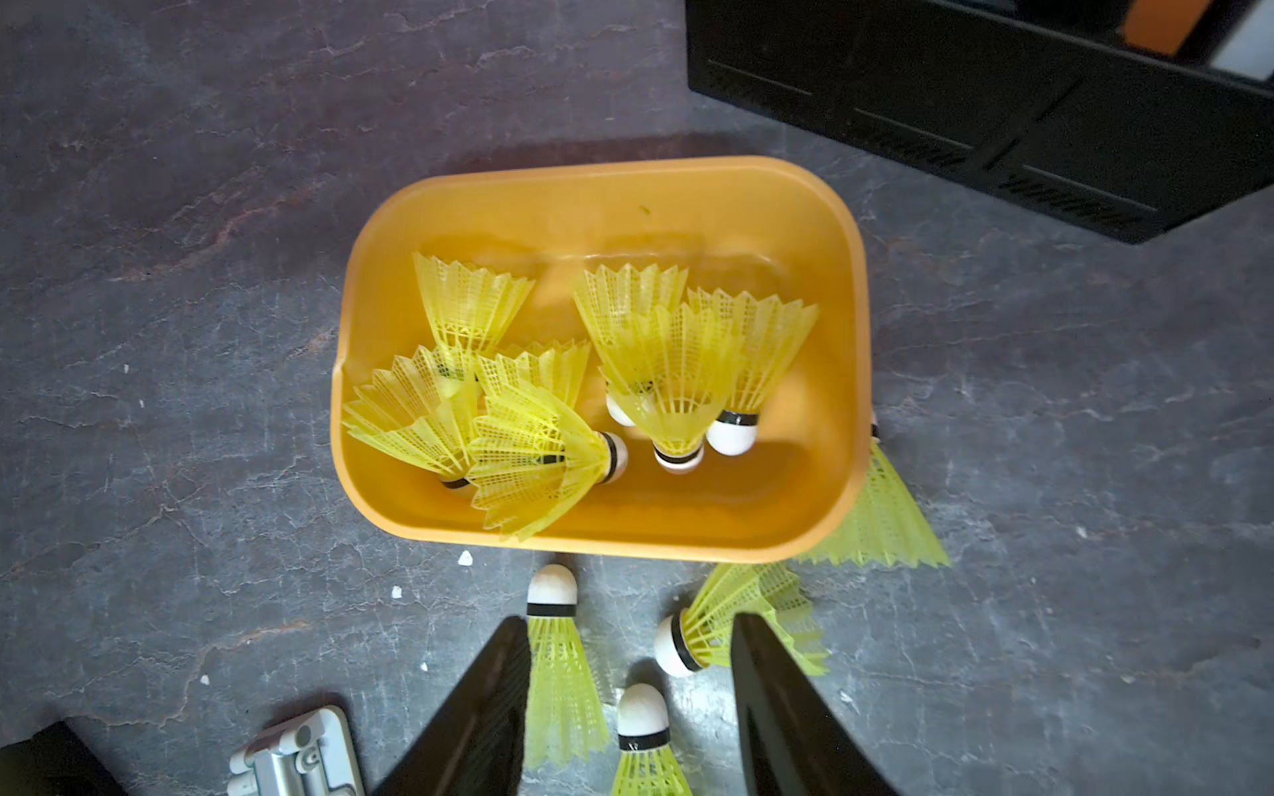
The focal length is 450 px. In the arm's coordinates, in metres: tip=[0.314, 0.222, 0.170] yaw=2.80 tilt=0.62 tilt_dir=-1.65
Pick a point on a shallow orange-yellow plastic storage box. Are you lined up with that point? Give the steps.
Shallow orange-yellow plastic storage box: at (745, 219)
Spot straight below the gripper: (671, 552)
Gap right in the image ≈ 0.036 m
Gap up in the image ≈ 0.151 m
Image right, in the arm's axes = (cos(yaw), sin(yaw)) = (cos(2.80), sin(2.80)) = (-0.942, 0.335)
Image up, in the arm's axes = (-sin(yaw), cos(yaw)) = (-0.335, -0.942)
Move = gap right × image right + gap up × image up = 0.036 × (-0.942, 0.335) + 0.151 × (-0.335, -0.942) = (-0.084, -0.130) m
Goal = tip + move = (0.314, 0.222) + (-0.084, -0.130) = (0.230, 0.092) m
Distance to move = √((-0.084)² + (-0.130)²) = 0.155 m
Lined up (within 0.02 m)? 0.155 ≥ 0.02, so no
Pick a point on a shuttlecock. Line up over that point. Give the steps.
Shuttlecock: at (745, 587)
Spot straight below the gripper: (671, 552)
Gap right in the image ≈ 0.031 m
Gap up in the image ≈ -0.016 m
Image right, in the arm's axes = (cos(yaw), sin(yaw)) = (cos(2.80), sin(2.80)) = (-0.942, 0.335)
Image up, in the arm's axes = (-sin(yaw), cos(yaw)) = (-0.335, -0.942)
Move = gap right × image right + gap up × image up = 0.031 × (-0.942, 0.335) + (-0.016) × (-0.335, -0.942) = (-0.024, 0.025) m
Goal = tip + move = (0.314, 0.222) + (-0.024, 0.025) = (0.290, 0.247) m
Distance to move = √((-0.024)² + 0.025²) = 0.035 m
Lined up to begin with (within 0.02 m)? 0.035 ≥ 0.02, so no
